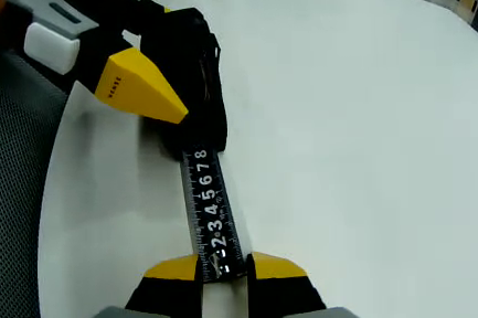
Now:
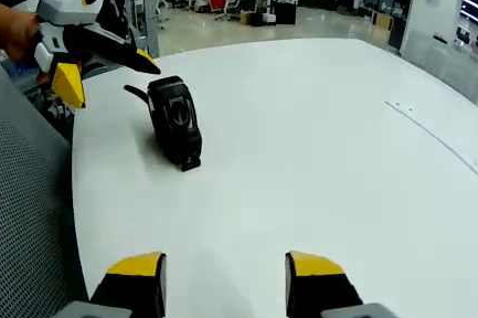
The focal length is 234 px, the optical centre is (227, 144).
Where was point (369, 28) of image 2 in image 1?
[452, 2]
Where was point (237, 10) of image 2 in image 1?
out of view
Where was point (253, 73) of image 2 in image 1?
[334, 20]
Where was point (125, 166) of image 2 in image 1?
[112, 147]
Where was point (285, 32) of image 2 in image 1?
out of view
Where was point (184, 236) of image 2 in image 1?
hidden
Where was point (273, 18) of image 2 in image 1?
out of view
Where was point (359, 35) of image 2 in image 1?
[443, 5]
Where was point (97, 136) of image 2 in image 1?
hidden
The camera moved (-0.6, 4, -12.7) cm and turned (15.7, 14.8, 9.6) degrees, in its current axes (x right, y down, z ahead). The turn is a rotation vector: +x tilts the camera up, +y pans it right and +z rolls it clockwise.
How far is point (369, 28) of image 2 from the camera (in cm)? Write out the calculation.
Match in image 1: (452, 2)
Lens distortion: too large to triangulate
Depth ~ 457.7 cm
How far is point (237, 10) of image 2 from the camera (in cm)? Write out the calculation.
Match in image 1: out of view, so can't triangulate
Depth ~ 422.0 cm
